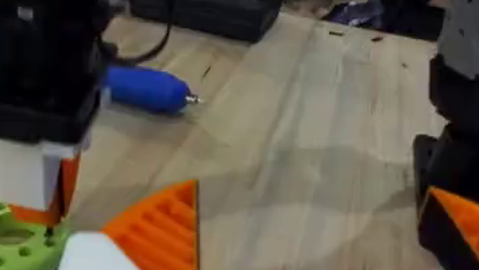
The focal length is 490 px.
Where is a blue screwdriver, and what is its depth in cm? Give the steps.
Pixel: (147, 88)
Opposite edges: (148, 109), (156, 71)
Size in the image = sqrt((156 - 148)^2 + (109 - 71)^2) = 39 px
True size ≈ 4.4 cm
Distance from the camera = focal length * true size / size in the image = 490 * 4.4 / 39 = 55.3 cm
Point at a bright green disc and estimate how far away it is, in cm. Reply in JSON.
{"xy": [6, 255], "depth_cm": 34.9}
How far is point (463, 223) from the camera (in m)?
0.181
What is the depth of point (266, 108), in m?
0.613
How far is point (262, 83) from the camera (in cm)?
67.1
